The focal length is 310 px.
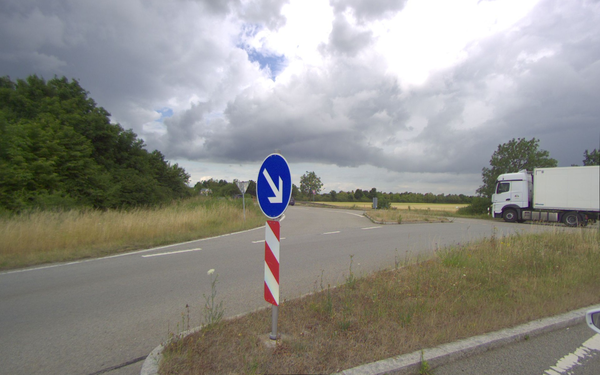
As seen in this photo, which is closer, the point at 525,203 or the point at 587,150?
the point at 525,203

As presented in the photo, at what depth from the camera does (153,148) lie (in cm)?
3475

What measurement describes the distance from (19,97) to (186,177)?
68.0 ft

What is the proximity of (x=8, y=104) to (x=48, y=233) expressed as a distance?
19309 millimetres

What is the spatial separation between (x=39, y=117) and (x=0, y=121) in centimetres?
250

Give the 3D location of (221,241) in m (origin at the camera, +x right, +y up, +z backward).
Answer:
(-2.45, -1.51, -9.35)

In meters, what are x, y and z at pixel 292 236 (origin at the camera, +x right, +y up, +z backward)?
(-0.34, -1.56, -10.65)

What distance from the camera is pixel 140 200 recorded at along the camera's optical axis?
992 inches

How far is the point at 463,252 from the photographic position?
6767 millimetres

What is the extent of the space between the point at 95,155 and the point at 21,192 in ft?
21.5

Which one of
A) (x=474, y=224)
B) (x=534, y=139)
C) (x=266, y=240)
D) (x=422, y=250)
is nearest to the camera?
(x=422, y=250)

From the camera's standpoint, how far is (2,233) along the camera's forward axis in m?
9.08

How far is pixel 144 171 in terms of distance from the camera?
90.7 feet

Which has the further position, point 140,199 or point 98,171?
point 140,199

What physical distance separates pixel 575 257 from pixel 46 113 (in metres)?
26.7

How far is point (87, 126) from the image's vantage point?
22234 millimetres

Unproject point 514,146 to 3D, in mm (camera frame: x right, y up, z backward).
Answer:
(23279, 4608, -33702)

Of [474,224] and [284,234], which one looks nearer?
[284,234]

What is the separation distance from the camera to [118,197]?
2297 centimetres

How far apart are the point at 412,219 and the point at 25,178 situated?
21887mm

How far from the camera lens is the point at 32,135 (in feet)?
62.0

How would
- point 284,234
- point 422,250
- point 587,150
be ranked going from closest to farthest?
point 422,250 → point 284,234 → point 587,150

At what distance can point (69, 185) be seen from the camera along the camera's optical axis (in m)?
19.6
